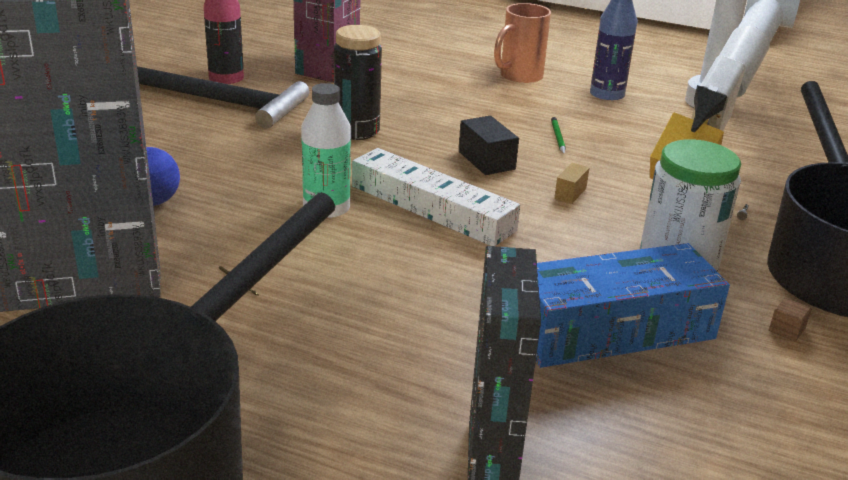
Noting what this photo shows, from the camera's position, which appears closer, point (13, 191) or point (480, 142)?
point (13, 191)

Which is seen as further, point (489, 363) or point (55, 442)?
point (55, 442)

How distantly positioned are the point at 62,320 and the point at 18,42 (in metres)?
0.235

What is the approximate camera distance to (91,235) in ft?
2.944

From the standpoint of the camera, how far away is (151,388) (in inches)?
31.45

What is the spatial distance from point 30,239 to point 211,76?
582 millimetres

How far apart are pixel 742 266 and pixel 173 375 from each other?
61.8 cm

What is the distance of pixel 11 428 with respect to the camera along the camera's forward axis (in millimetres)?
748

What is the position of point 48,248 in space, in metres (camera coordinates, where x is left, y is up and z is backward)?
(0.350, -0.008, -0.894)

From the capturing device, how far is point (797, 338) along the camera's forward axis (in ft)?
3.068

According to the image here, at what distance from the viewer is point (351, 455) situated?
777mm

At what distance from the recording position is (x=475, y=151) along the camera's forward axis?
1212 millimetres

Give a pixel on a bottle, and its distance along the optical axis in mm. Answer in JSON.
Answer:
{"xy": [326, 149], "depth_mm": 1051}

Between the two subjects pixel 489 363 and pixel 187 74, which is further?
pixel 187 74

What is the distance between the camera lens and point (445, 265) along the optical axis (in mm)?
1023

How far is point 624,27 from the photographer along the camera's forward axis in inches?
53.86

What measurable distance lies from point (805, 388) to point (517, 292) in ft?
1.195

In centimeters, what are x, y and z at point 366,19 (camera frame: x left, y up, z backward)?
(10.1, 38.7, -168.3)
